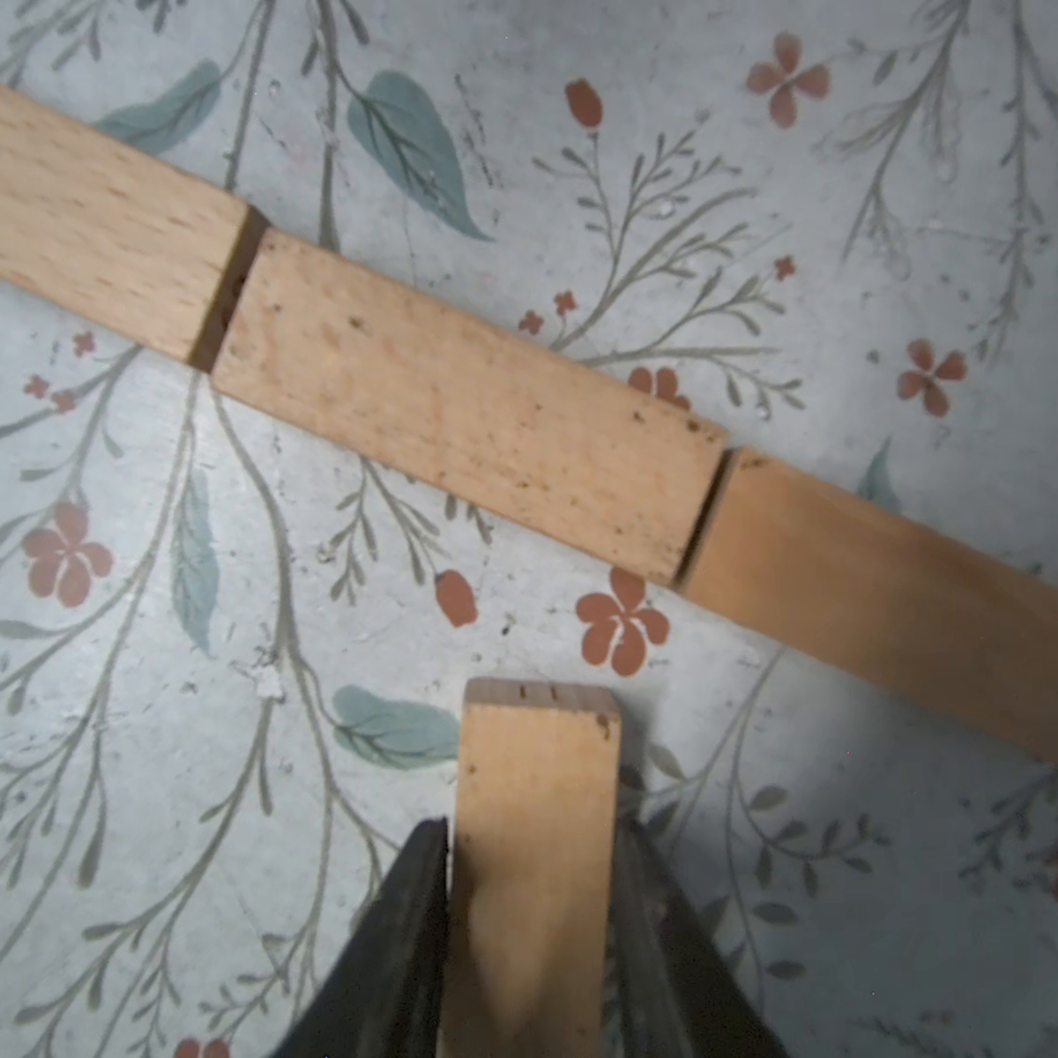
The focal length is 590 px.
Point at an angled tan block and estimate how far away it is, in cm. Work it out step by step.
Position in the image: (812, 567)
Edge pixels: (892, 689), (958, 543)
Size in pixels = sqrt((958 - 892)^2 + (689 - 543)^2) = 160 px
Actual size ≈ 2.4 cm
Depth = focal length * actual size / size in pixels = 590 * 2.4 / 160 = 8.8 cm
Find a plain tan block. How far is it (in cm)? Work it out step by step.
Position in the image: (347, 354)
Edge pixels: (238, 306), (702, 510)
Size in pixels = sqrt((702 - 238)^2 + (510 - 306)^2) = 507 px
Actual size ≈ 7.5 cm
Depth = focal length * actual size / size in pixels = 590 * 7.5 / 507 = 8.7 cm
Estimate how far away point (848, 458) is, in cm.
10.5
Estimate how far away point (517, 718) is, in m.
0.09
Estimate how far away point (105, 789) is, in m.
0.10
